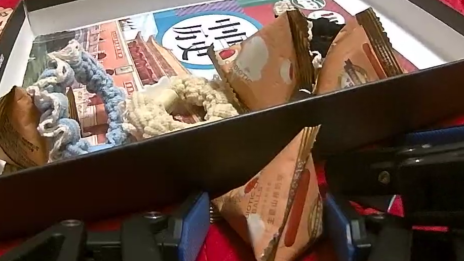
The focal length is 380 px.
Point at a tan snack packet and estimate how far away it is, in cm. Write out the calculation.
Location: (274, 211)
Edge pixels: (261, 170), (315, 239)
Span in the image = sqrt((315 - 261)^2 + (239 - 170)^2) = 88 px
Actual span ≈ 3.3 cm
Depth = focal length * actual span / span in the image = 380 * 3.3 / 88 = 14.2 cm
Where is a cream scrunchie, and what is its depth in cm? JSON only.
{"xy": [148, 112], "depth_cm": 16.5}
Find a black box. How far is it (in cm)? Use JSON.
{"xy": [463, 62], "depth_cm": 18.4}
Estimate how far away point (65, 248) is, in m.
0.078
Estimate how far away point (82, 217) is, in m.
0.145
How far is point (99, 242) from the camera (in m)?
0.092
